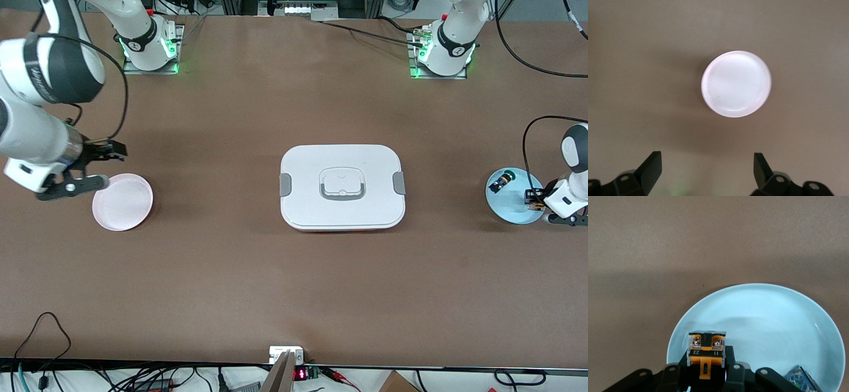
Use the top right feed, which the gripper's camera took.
Question: Give me the depth of the pink plate at (736, 83). No need to be exact. Spell it out.
Answer: forty-four centimetres

Question: In the wrist image, what vertical offset does the pink plate at (736, 83) have from the end effector's pointing axis? No need to be exact. Spell it out.
Answer: seven centimetres up

Question: Left or right: which way must the jaws travel to line up with the pink plate at (736, 83)?
Answer: right

